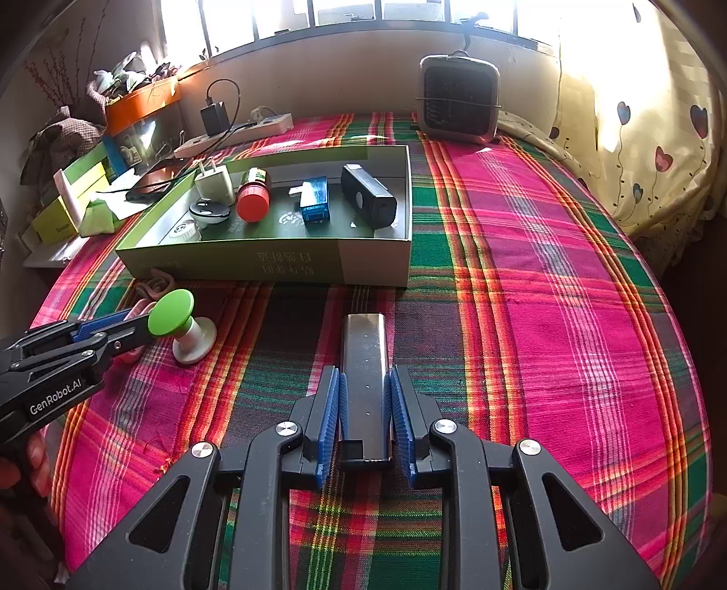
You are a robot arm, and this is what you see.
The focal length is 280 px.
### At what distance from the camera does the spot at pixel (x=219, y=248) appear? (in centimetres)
about 15.5 centimetres

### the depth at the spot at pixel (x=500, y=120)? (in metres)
about 0.384 metres

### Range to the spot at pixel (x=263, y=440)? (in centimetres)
about 7.1 centimetres

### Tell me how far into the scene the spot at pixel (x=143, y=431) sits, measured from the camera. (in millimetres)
about 111 millimetres

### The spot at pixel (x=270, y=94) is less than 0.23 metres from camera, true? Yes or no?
no

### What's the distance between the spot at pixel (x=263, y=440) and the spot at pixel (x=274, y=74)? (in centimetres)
about 68.6 centimetres

